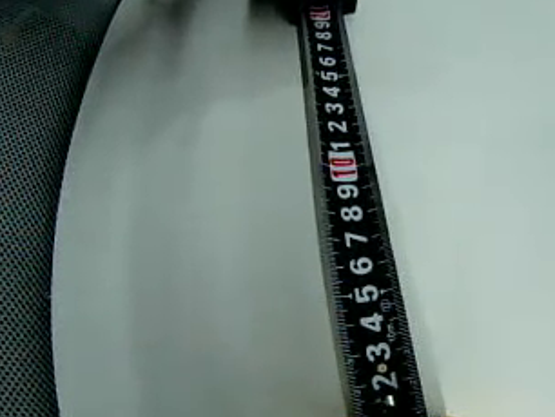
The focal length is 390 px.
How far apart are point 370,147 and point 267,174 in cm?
4.8

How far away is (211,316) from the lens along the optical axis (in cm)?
15.4

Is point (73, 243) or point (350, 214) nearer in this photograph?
point (350, 214)

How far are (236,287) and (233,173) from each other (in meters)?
0.052

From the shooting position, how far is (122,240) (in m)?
0.184

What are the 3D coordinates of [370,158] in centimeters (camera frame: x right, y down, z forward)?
(3.5, -1.9, 14.1)

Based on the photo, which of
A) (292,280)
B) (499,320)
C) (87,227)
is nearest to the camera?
(499,320)

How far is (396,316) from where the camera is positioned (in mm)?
115

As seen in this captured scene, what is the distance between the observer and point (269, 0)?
0.218 metres

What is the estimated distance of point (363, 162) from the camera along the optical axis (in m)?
0.140

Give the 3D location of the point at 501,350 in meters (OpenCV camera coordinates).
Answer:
(0.078, 0.052, 0.113)

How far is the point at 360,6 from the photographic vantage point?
0.194 m

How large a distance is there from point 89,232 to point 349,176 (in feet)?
0.474

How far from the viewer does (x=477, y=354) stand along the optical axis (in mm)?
116

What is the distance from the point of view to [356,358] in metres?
0.112

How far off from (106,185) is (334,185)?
13.5cm

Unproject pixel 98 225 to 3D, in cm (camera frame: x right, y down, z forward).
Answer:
(-9.9, 0.8, 19.3)

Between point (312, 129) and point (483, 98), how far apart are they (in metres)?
0.079

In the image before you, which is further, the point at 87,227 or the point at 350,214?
the point at 87,227

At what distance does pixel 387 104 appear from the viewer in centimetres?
16.4

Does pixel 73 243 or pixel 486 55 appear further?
pixel 73 243

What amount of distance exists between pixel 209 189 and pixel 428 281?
0.104 m

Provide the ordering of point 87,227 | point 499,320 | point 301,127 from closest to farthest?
point 499,320 < point 301,127 < point 87,227
